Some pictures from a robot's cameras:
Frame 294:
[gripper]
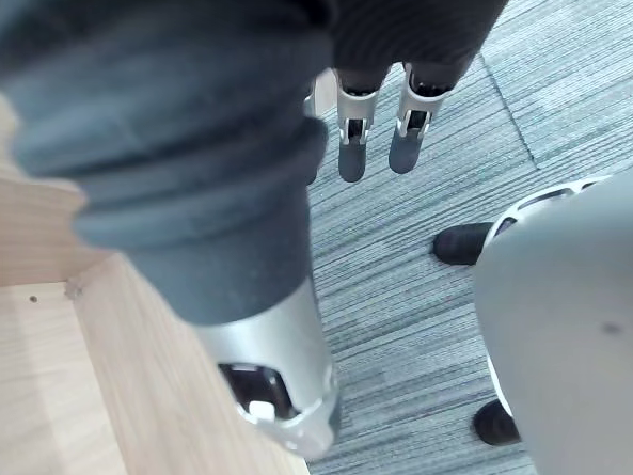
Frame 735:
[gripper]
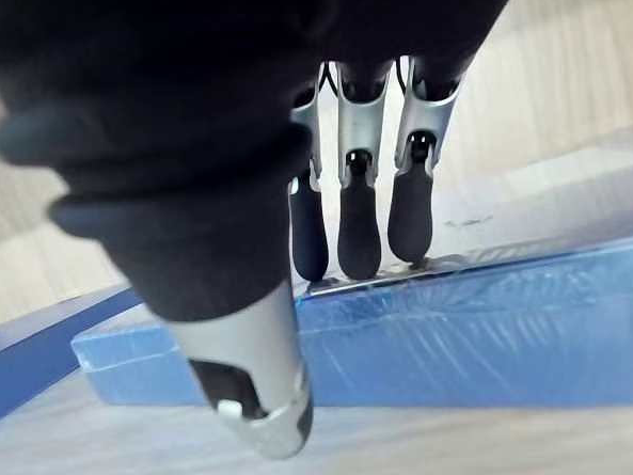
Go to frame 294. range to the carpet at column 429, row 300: 56.6 cm
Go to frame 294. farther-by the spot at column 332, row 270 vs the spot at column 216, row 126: 57.6 cm
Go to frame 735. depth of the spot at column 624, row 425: 8.7 cm
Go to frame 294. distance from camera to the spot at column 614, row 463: 11.5 cm
